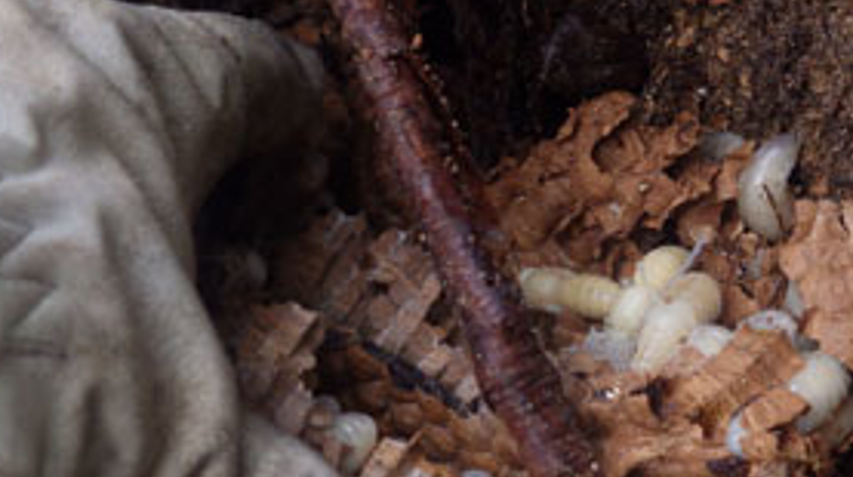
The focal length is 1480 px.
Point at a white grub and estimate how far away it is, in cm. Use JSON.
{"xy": [768, 189], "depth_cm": 34.4}
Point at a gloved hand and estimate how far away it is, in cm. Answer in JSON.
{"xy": [93, 266], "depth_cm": 25.1}
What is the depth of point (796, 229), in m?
0.343
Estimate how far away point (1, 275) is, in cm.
24.1
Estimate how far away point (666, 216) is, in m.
0.360
